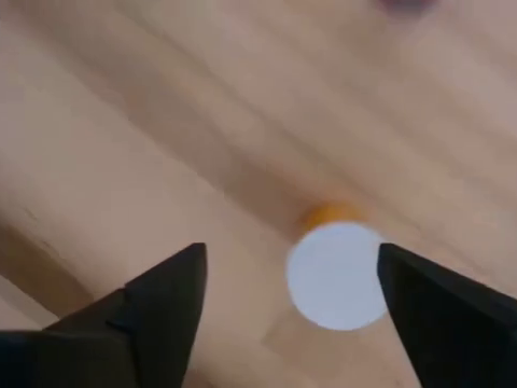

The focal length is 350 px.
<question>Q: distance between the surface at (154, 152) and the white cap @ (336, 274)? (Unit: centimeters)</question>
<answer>13.1</answer>
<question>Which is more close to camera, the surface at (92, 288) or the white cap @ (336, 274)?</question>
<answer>white cap @ (336, 274)</answer>
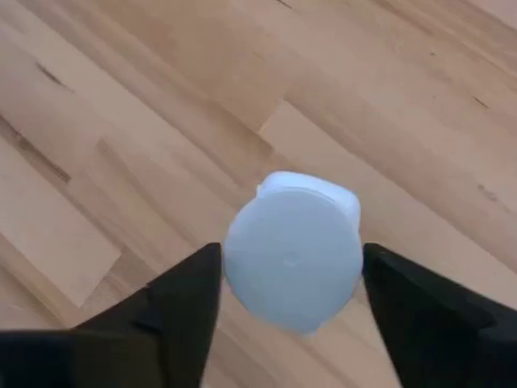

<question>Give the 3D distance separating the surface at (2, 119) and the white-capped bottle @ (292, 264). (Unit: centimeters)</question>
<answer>21.6</answer>
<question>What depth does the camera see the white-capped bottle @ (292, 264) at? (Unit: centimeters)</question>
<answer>10.3</answer>
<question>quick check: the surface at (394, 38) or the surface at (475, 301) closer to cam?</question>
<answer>surface at (475, 301)</answer>
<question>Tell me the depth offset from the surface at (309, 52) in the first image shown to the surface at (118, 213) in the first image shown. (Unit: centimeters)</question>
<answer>3.2</answer>
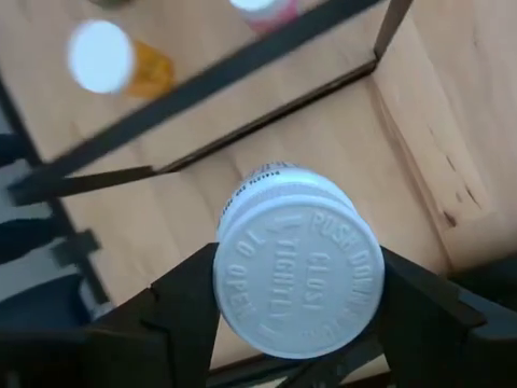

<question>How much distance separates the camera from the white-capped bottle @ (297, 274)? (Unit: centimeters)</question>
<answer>9.1</answer>
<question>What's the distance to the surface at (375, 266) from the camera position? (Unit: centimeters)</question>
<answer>9.0</answer>
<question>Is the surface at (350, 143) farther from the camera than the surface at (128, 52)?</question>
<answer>yes</answer>
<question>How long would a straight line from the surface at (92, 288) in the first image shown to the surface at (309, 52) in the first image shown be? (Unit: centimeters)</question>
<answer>20.1</answer>
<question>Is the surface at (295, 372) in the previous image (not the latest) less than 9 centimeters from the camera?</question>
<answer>no</answer>
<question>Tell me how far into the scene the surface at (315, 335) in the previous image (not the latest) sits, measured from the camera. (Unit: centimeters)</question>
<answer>18.3</answer>
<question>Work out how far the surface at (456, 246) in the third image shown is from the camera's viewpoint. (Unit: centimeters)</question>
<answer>29.4</answer>
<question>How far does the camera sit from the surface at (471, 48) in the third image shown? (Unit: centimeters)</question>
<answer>27.2</answer>
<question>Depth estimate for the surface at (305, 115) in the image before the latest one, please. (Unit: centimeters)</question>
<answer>18.8</answer>
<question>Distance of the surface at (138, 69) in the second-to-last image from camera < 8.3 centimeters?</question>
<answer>no</answer>
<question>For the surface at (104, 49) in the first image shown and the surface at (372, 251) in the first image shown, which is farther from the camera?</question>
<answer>surface at (104, 49) in the first image shown</answer>
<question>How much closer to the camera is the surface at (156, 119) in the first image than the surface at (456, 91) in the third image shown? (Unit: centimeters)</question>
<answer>6.9</answer>
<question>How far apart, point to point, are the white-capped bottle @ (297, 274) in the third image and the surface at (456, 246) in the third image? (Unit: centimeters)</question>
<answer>26.0</answer>
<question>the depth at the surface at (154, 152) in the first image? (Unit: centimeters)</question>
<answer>21.3</answer>
